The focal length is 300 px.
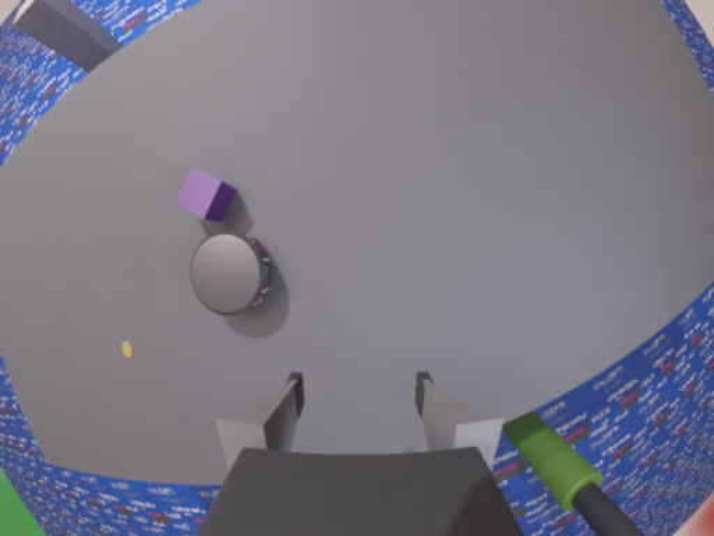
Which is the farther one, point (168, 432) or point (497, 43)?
point (168, 432)

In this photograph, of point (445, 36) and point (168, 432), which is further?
point (168, 432)

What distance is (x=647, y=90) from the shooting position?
0.29 m

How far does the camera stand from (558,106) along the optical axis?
29.6 centimetres

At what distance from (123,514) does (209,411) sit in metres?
2.00

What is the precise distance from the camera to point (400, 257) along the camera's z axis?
0.31m

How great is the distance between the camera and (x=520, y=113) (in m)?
0.30

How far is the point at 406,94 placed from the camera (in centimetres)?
29.8

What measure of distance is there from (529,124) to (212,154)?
0.38 metres

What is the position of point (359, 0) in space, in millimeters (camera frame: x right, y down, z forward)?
(3, -358, 291)

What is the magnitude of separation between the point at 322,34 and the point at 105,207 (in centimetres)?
36.9

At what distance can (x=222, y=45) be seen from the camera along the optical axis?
0.970 feet

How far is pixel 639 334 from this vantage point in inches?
12.19

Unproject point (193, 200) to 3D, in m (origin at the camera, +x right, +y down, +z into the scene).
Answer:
(-0.164, -0.068, 0.265)

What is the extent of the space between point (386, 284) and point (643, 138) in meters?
0.49

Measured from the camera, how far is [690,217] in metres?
0.30
